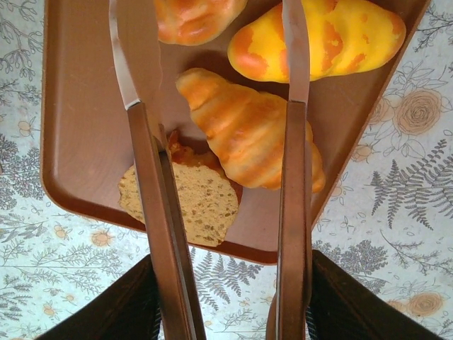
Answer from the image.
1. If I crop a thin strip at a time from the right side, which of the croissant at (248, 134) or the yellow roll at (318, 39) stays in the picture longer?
The croissant
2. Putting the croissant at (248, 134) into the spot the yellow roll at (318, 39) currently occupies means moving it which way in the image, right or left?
Right
